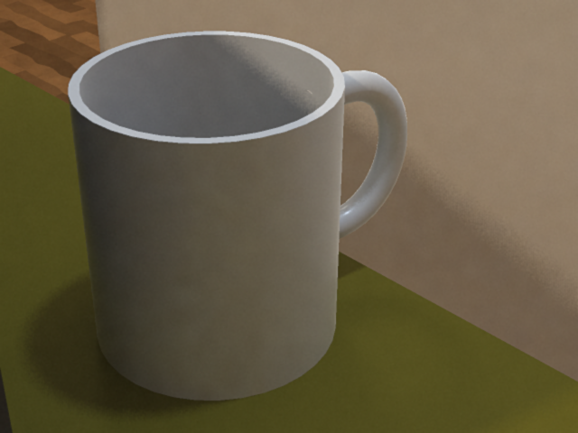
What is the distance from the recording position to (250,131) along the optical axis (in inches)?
12.75

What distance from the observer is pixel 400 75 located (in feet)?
2.008

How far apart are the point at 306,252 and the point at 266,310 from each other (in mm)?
20

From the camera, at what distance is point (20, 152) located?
1.382 feet

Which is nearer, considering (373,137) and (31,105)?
(31,105)

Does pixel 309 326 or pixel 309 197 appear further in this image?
pixel 309 326

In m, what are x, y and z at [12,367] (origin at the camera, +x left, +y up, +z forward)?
(0.084, -0.046, 0.301)

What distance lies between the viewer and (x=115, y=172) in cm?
25.7

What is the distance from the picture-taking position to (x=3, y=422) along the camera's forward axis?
0.613ft

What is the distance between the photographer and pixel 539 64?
1.757ft

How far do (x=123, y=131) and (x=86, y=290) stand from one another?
3.97 inches

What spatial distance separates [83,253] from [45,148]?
8.7cm

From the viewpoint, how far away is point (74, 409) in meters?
0.286

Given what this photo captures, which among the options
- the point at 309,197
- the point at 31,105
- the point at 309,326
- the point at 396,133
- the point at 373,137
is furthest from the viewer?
the point at 373,137

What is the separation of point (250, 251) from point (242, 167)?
26mm

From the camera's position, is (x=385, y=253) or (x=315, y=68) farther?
(x=385, y=253)

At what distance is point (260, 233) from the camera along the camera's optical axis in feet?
0.861

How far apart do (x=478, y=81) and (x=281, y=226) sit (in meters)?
0.334

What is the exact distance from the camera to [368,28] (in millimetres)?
617

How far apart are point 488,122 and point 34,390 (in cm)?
35.8

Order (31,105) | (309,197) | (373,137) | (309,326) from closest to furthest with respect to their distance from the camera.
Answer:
(309,197) < (309,326) < (31,105) < (373,137)

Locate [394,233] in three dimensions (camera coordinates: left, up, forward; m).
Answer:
(-0.071, -0.011, 0.669)

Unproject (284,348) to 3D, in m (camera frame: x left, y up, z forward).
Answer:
(0.001, -0.038, 0.287)
